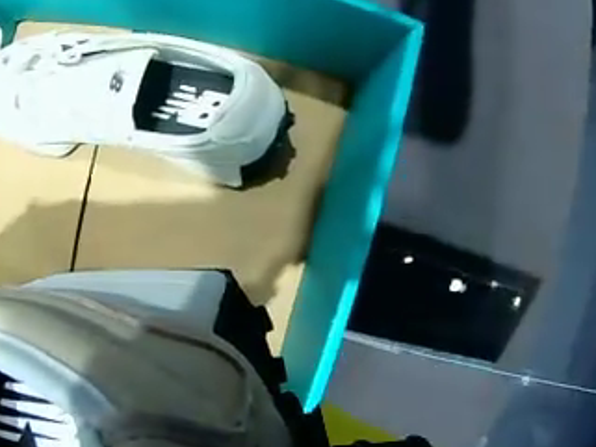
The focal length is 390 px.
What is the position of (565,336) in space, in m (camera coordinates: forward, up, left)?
(1.218, -0.411, -1.037)

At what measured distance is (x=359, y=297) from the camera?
0.359 m

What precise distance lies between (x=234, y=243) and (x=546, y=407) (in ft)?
5.263

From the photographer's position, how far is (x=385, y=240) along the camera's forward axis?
0.357 meters

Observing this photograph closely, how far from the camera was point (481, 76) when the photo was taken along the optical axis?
1.158ft

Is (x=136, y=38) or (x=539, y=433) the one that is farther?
(x=539, y=433)

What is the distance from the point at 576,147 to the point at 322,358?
0.391 meters

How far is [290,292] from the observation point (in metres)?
0.345

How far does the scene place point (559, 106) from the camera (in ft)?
1.201

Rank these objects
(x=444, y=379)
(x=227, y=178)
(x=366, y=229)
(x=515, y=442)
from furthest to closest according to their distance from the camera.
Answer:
(x=515, y=442)
(x=444, y=379)
(x=227, y=178)
(x=366, y=229)

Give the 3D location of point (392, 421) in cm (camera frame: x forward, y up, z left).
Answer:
(37.6, -21.2, -10.3)

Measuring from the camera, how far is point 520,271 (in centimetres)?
37.7

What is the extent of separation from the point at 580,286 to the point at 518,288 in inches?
46.67

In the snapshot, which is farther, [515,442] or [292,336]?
[515,442]

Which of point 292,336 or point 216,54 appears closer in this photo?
point 216,54

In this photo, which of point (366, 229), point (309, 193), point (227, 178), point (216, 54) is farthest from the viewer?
point (309, 193)

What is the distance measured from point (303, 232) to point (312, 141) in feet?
0.261

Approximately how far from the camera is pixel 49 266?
0.322m

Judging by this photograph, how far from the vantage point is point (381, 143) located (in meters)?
0.212

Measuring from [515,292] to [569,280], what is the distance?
1132 mm

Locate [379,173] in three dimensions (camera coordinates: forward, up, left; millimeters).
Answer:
(209, 28, -44)

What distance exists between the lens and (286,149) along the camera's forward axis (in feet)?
1.101

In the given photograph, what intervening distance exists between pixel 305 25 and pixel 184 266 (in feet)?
0.724
